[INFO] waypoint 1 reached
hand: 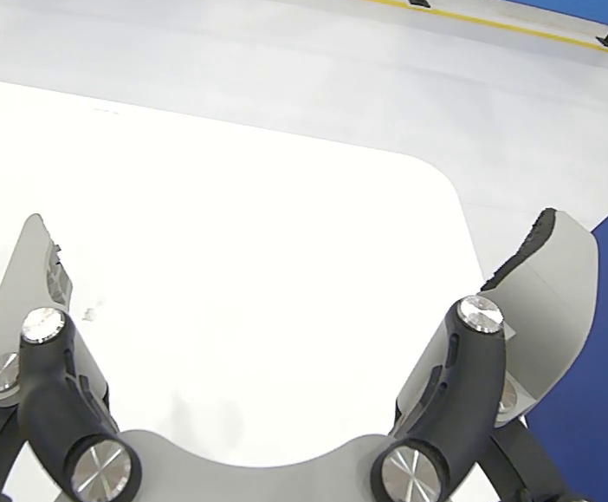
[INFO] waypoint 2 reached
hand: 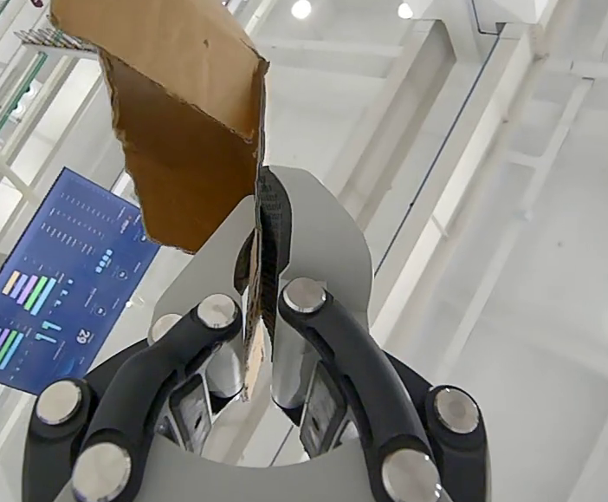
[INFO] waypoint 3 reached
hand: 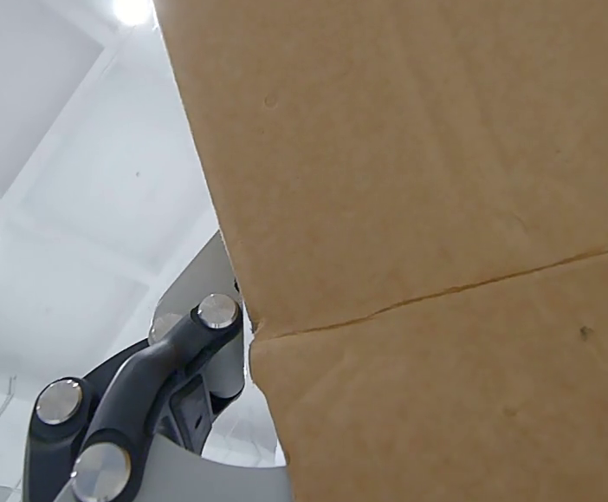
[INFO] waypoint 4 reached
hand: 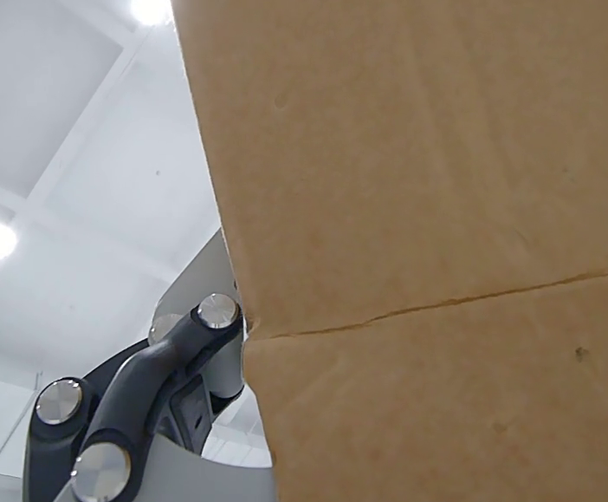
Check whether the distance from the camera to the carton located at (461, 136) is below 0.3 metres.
Yes
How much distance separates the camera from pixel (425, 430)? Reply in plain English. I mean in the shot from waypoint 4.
That's 0.110 metres.
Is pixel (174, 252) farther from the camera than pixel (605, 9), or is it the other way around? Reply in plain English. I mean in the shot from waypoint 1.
Farther: pixel (605, 9)
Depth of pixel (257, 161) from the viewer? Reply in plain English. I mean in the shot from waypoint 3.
Looks like 0.116 metres.
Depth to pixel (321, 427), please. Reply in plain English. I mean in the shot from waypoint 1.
I'd say 0.267 metres.
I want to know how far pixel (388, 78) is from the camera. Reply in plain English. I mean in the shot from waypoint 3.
It's about 0.105 metres away.
